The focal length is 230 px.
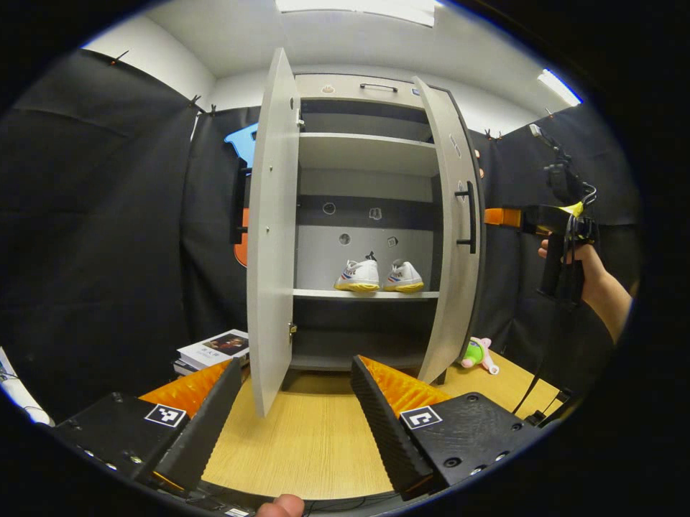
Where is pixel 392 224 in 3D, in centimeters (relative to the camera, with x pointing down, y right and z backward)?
(-13.2, 16.5, -77.4)

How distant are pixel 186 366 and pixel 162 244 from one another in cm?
55.2

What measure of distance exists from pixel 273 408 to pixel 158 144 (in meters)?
1.094

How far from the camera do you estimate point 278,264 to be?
13.57 inches

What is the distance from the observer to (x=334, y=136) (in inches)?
19.77

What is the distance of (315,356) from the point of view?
524 millimetres

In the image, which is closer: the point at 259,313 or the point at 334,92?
the point at 259,313

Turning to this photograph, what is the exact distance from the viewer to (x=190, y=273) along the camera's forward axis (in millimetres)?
813

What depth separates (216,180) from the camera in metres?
0.849

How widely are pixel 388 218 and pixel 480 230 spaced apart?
329 millimetres

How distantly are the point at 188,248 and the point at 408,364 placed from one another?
0.927 m

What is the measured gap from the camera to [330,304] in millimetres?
749

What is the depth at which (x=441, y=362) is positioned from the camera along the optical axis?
428 millimetres

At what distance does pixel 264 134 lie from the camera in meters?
0.237

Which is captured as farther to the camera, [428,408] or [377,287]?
[377,287]

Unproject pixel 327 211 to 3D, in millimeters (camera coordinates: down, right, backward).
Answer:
(-179, -56, -755)

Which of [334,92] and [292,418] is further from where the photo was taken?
[334,92]
